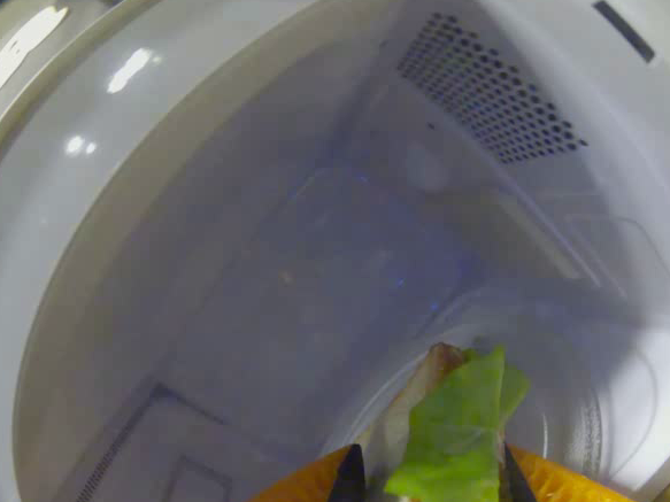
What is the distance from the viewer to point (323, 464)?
0.11 metres

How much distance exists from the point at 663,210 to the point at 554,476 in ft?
0.34

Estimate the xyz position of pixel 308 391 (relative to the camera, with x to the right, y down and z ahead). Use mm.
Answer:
(-26, 126, 279)

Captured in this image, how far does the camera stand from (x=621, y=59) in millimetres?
57

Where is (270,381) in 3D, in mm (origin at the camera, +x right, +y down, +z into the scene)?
(-57, 117, 280)

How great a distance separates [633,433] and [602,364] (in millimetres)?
48

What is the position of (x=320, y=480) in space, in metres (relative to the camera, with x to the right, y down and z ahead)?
(-0.010, 0.085, 0.101)

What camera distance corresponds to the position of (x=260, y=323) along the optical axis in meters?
0.29

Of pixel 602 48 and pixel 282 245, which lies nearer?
pixel 602 48

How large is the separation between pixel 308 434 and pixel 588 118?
11.65 inches

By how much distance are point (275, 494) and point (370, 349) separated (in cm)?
20.5

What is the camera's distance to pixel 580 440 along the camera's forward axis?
0.391 feet

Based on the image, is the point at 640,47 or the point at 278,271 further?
the point at 278,271

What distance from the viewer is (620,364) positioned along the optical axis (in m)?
0.13

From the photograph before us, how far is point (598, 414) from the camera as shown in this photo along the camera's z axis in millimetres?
121

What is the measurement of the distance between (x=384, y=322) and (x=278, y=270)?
10.1 cm

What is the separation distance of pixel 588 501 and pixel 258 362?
260 millimetres

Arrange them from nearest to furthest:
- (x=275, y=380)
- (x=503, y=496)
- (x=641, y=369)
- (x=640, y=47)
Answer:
(x=640, y=47), (x=503, y=496), (x=641, y=369), (x=275, y=380)

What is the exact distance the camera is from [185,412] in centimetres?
25.2

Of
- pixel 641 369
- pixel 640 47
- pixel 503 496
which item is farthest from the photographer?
pixel 641 369

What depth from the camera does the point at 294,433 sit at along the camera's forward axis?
0.866 ft

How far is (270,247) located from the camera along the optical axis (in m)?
0.30

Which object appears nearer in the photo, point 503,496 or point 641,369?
point 503,496
